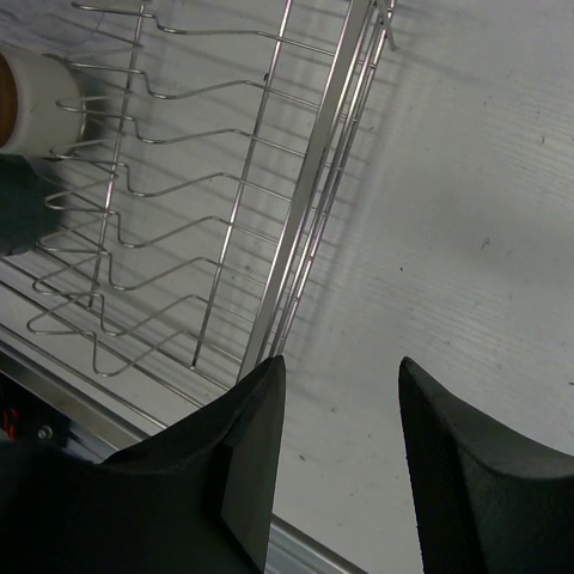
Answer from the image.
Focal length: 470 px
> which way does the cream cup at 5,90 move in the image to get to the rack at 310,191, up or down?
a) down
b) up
a
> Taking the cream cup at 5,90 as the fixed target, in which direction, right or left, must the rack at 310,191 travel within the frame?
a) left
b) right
a
